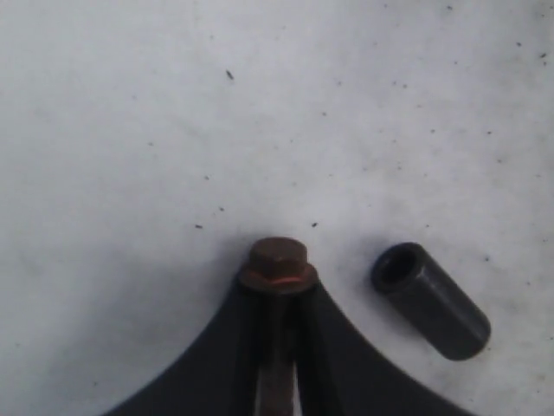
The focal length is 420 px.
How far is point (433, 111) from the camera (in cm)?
11.1
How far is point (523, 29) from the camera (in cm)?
11.1
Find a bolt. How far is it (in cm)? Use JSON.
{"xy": [277, 259], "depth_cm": 9.6}
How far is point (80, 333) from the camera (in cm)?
10.4
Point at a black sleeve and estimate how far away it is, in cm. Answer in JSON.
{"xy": [430, 301], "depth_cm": 11.0}
